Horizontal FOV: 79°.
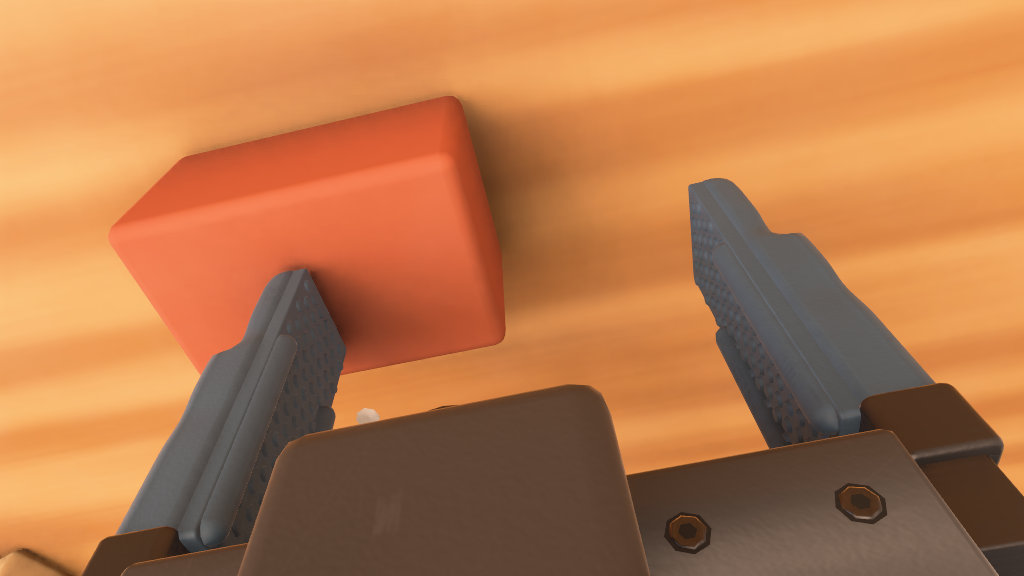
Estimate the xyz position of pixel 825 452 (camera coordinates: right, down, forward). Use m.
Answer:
(0.035, 0.018, 0.069)

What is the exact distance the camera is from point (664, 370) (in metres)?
0.25

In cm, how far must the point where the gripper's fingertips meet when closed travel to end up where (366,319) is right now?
4.1

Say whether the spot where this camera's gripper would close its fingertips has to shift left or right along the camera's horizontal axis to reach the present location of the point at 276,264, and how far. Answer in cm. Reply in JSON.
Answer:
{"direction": "left", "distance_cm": 5.8}

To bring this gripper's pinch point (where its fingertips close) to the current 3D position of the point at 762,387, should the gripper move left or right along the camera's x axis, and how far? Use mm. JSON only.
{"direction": "right", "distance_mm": 50}

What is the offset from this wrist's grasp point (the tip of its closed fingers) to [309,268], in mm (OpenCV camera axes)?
(-50, -1, 0)

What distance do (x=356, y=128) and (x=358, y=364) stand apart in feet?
0.22

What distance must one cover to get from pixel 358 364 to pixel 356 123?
0.07m

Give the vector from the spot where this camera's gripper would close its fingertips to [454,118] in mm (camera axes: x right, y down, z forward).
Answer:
(-14, -42, 9)

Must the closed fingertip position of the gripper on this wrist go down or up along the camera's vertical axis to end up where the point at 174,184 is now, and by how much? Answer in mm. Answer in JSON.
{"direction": "up", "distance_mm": 24}

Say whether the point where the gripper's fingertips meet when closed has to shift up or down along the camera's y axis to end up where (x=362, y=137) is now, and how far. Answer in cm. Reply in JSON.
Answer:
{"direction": "up", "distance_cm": 3.6}

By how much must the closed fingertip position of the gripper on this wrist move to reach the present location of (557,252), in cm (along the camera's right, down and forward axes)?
(1.8, -0.8, 5.9)

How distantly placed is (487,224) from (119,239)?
0.10 meters

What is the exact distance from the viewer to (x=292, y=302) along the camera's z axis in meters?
0.14

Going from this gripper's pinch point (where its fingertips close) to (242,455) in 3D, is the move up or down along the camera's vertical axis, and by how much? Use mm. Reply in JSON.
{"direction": "down", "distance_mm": 33}

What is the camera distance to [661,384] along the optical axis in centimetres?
25.5

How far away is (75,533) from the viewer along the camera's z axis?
0.29 meters

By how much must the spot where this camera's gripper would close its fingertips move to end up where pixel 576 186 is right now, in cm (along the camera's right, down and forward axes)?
(2.3, -2.9, 4.5)

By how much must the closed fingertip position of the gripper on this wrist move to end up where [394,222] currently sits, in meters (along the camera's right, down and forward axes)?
(-0.027, -0.012, -0.007)

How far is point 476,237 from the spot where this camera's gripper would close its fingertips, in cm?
1.1
